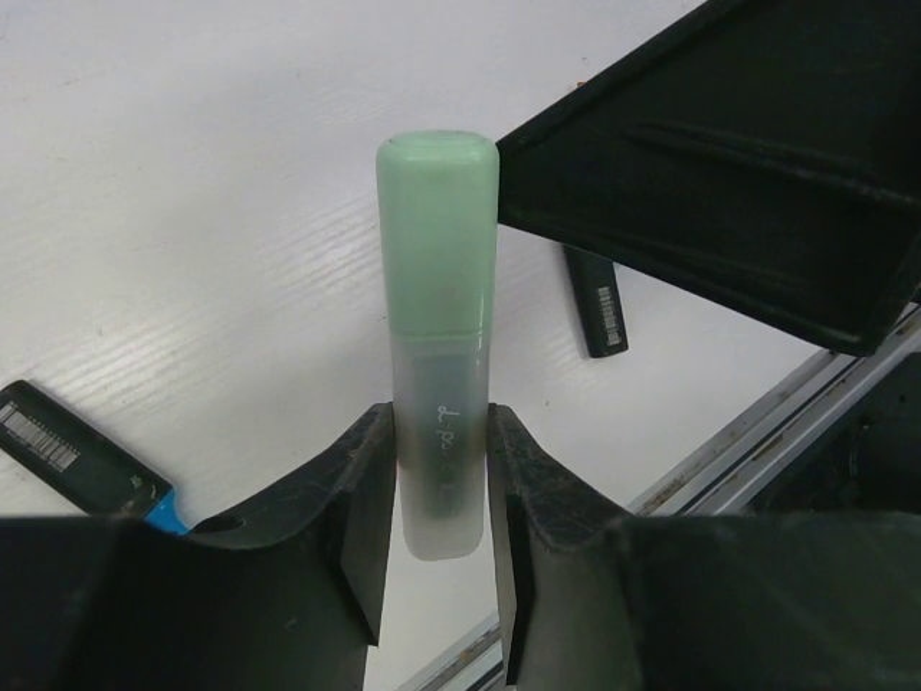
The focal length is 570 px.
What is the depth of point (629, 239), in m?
0.11
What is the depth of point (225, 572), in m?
0.05
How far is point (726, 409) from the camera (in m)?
0.35
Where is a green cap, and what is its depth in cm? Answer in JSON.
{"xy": [436, 176], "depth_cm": 10.8}
